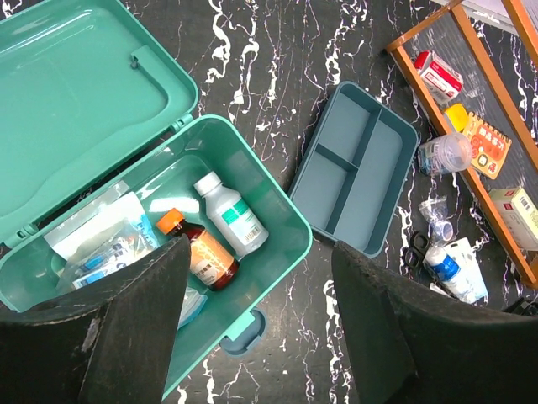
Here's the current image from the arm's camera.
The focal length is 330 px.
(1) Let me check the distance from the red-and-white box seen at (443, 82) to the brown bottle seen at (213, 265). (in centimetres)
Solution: 45.6 centimeters
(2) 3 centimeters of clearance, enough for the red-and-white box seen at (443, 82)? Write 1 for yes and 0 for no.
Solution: 0
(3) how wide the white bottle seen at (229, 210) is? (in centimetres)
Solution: 4.1 centimeters
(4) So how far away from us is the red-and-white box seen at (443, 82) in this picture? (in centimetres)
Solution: 51.6 centimeters
